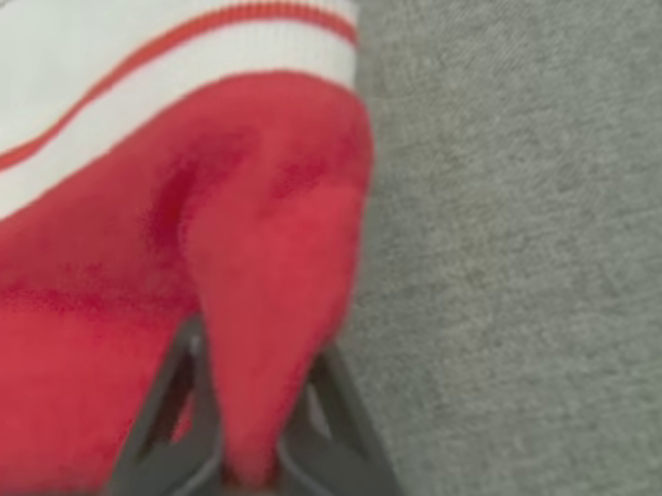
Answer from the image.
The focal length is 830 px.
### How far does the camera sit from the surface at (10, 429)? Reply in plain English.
That's 109 mm.

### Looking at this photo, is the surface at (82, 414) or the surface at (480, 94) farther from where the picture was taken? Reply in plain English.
The surface at (480, 94) is the more distant one.

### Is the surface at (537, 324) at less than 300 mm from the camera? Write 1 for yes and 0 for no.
1

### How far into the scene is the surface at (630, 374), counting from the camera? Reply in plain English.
110 mm or so.

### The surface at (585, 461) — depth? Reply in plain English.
Approximately 105 mm.

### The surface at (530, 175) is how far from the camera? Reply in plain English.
Its depth is about 130 mm.

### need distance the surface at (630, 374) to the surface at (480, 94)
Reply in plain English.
53 mm or so.

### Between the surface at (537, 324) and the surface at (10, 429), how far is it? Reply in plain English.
74 mm

